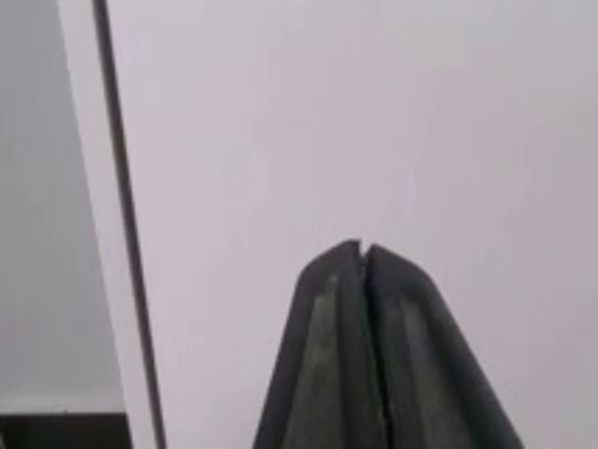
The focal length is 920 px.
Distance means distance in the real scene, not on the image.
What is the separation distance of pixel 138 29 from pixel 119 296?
98 mm

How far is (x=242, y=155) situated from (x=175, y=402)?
0.366 ft

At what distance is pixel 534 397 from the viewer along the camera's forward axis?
0.353 metres

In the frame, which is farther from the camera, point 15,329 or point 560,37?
point 15,329

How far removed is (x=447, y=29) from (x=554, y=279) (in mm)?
102

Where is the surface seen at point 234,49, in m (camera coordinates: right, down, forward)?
(-0.019, -0.048, 0.264)

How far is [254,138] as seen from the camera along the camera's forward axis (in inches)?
11.07

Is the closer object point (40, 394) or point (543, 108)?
point (543, 108)

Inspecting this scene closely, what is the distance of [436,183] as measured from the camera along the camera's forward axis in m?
0.293

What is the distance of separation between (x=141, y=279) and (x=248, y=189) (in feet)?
0.172

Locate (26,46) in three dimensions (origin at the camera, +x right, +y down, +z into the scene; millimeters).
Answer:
(-157, -101, 541)

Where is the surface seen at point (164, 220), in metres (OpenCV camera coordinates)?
(-0.044, -0.001, 0.298)

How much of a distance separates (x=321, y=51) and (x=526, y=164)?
0.074m

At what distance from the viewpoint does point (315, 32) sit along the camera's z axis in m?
0.262

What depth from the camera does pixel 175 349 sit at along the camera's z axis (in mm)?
330

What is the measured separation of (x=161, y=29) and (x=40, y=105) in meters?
0.325

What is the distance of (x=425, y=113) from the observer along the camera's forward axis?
0.914 ft

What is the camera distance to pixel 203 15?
0.258 m

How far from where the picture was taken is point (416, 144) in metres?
0.284

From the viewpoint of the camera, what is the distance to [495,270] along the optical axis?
1.033ft
